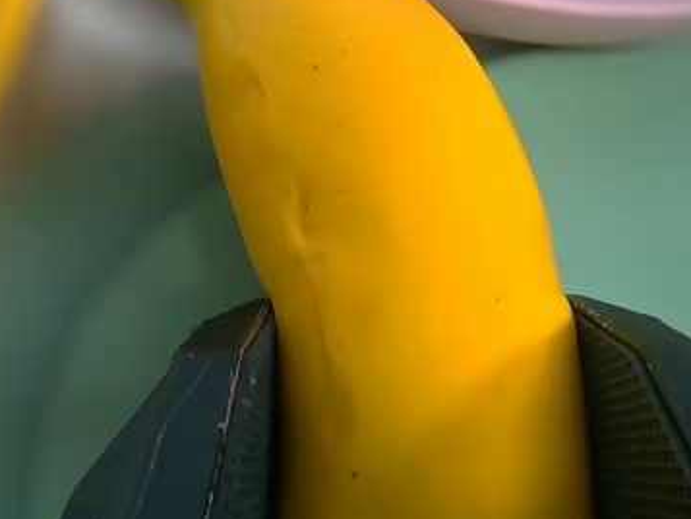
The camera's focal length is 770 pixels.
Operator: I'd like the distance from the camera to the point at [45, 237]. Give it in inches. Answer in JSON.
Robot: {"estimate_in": 4.8}
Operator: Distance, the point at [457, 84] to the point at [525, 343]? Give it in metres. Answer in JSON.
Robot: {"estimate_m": 0.035}
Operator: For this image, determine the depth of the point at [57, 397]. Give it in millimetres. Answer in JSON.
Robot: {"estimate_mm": 111}
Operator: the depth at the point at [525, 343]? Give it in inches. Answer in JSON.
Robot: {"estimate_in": 3.3}
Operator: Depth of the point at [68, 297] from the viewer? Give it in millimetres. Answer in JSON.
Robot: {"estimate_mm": 118}
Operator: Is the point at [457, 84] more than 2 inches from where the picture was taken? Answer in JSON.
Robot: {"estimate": true}
